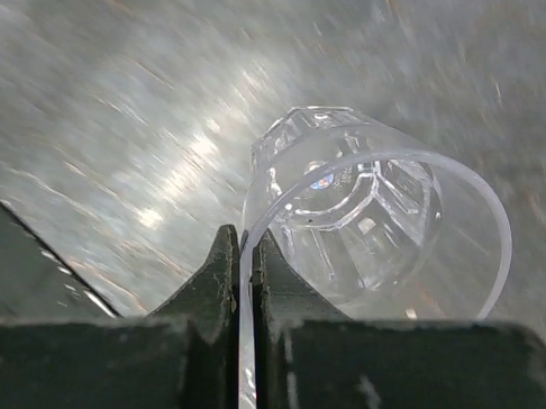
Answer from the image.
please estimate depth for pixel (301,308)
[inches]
3.3 in
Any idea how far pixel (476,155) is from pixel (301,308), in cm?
23.2 cm
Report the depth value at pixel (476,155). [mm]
275 mm
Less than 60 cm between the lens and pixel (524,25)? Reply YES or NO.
YES
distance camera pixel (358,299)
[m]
0.249 m
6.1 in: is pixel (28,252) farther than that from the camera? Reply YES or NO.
YES
